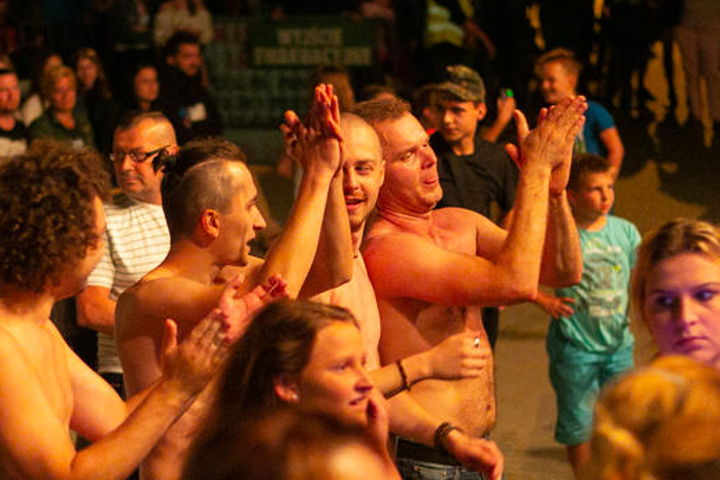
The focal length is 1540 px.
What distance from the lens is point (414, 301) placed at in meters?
4.32

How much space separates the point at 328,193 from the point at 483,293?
53 cm

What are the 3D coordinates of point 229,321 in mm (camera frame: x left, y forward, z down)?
(274, 3222, 171)

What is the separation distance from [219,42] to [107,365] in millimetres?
9723

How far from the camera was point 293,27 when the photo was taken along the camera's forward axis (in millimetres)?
15046

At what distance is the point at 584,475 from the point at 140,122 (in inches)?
167

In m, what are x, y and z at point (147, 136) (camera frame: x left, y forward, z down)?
(0.85, 6.10, -0.41)

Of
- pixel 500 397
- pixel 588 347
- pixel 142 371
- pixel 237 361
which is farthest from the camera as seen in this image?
pixel 500 397

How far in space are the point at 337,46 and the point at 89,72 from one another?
3471 mm

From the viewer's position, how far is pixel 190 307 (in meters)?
3.74

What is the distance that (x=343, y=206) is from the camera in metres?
4.03

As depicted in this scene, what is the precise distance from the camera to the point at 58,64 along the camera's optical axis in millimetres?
10748

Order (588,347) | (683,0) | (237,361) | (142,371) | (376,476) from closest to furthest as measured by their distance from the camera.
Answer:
(376,476)
(237,361)
(142,371)
(588,347)
(683,0)

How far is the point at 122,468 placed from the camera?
10.4ft

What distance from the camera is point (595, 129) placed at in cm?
894

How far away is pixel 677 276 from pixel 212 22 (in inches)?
484

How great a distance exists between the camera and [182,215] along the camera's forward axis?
399cm

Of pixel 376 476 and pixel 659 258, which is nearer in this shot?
pixel 376 476

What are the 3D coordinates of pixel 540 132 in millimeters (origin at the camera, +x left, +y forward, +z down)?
(-511, 4397, -305)

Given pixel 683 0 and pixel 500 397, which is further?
pixel 683 0

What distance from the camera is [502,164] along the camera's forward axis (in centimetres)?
756

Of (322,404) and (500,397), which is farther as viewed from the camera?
(500,397)

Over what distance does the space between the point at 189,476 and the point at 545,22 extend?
44.0 feet
